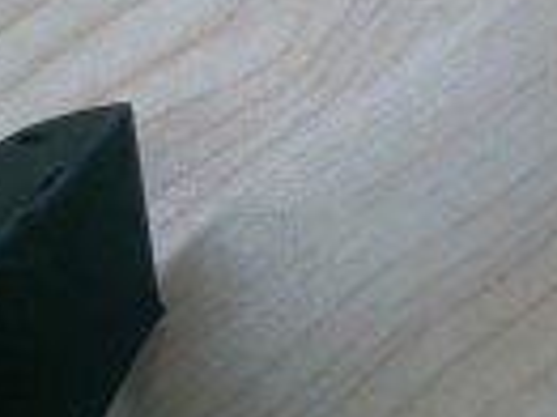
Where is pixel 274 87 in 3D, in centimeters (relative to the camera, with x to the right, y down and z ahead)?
(0.0, -1.5, 11.6)

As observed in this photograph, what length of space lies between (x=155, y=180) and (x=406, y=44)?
0.035 meters

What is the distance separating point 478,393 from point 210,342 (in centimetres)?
3.0

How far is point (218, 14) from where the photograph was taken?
122 mm

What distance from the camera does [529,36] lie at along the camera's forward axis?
11.3 centimetres

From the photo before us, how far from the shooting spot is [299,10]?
0.120 metres

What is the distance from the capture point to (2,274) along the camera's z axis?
0.071 m

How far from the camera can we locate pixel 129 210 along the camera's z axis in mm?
92

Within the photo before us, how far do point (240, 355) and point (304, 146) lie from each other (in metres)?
0.026

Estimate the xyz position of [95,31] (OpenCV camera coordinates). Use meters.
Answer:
(-0.022, -0.023, 0.124)

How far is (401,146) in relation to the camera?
111mm

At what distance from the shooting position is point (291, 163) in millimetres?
112

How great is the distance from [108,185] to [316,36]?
0.135ft

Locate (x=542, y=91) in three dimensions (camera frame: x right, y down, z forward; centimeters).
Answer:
(3.3, -1.4, 11.0)

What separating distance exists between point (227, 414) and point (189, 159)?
31mm

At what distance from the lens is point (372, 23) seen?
4.62 inches

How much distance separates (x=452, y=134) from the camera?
0.110 meters
